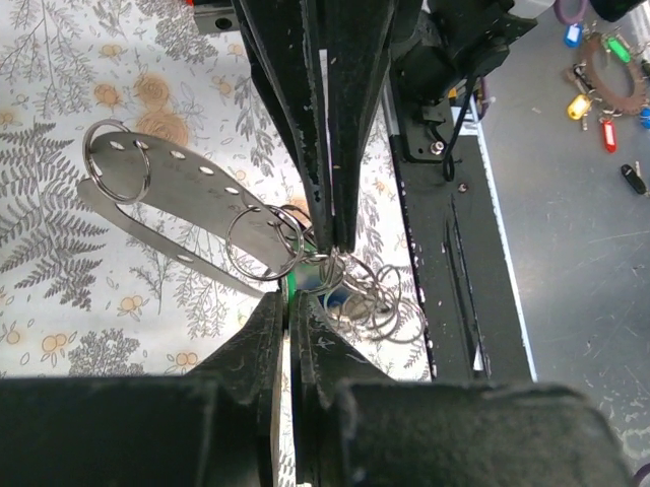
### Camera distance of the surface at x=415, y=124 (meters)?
Roughly 0.488 meters.

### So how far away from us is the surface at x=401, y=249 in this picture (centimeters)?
Roughly 45.0 centimeters.

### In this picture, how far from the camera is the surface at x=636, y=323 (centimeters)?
Roughly 56.2 centimeters.

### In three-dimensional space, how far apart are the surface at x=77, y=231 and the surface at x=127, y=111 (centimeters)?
Roughly 11.6 centimeters.

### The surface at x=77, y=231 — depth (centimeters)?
Roughly 33.1 centimeters.

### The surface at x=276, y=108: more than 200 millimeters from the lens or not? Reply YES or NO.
NO.

